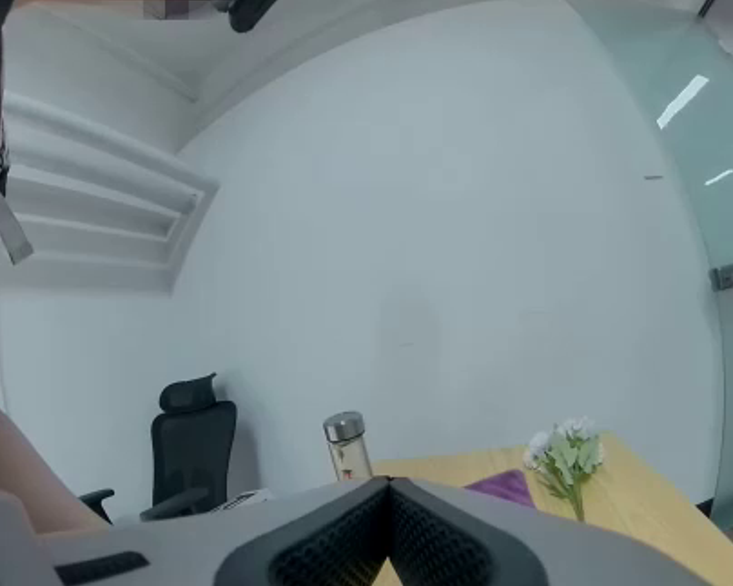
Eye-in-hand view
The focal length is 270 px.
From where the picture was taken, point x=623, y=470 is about 27.6 centimeters away.
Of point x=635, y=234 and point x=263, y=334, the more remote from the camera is point x=263, y=334.
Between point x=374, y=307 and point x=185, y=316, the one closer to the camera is point x=374, y=307.
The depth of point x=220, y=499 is 84.5 centimeters.
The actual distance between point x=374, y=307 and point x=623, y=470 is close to 84.9 centimeters.
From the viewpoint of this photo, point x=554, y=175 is 80.7 centimeters away.
